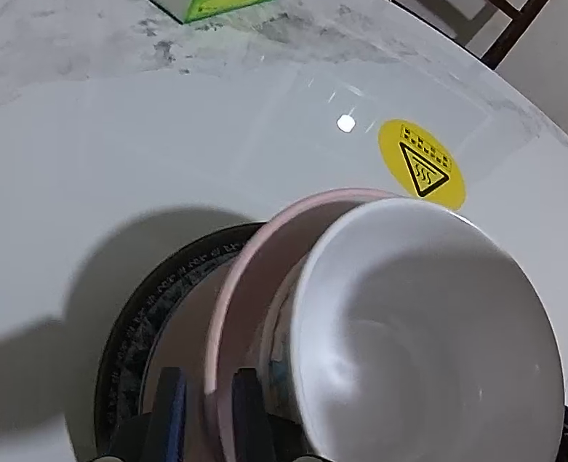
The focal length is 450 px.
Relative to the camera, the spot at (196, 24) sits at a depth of 356 mm.
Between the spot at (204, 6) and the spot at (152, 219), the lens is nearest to the spot at (152, 219).
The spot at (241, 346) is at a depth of 132 mm.
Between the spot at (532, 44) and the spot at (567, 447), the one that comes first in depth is the spot at (567, 447).
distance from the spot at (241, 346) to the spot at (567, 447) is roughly 124 mm
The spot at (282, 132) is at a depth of 324 mm.
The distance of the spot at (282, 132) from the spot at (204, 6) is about 134 mm.
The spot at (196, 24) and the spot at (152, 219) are 207 mm apart.
